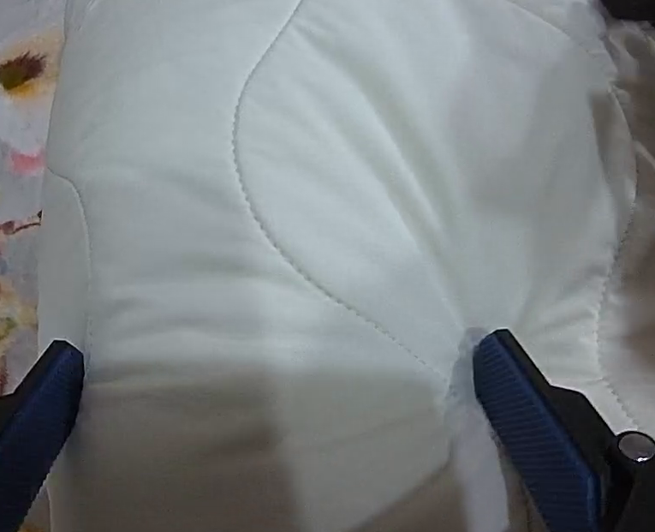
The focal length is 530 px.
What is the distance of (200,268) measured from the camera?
4.37 inches

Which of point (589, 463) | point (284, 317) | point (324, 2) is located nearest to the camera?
point (589, 463)

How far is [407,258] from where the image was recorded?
120 millimetres

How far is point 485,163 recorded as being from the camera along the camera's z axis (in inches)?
5.13

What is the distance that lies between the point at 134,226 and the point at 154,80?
4.2 centimetres

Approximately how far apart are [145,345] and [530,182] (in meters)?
0.103

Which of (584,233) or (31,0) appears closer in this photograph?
(584,233)

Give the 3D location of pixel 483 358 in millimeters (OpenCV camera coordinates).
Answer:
(35, 21, 113)

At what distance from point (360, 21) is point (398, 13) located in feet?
0.040

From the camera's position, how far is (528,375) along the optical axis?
100 mm

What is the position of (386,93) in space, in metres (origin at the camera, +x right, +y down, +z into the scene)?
(0.015, -0.043, 0.128)

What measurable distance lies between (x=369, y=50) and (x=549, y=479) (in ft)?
0.356

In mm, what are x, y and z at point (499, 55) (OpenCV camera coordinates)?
(50, -58, 137)

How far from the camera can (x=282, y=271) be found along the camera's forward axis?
0.367 feet

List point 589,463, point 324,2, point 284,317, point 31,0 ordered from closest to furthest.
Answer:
point 589,463 → point 284,317 → point 324,2 → point 31,0

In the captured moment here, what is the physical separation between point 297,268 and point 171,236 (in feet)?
0.094

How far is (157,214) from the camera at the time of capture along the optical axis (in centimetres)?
11.5

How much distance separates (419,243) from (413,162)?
2.0 centimetres

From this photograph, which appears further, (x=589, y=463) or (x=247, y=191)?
(x=247, y=191)

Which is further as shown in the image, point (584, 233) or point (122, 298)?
point (584, 233)

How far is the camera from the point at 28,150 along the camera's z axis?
25.6 cm

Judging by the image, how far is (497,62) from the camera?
137mm

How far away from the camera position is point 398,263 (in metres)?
0.119
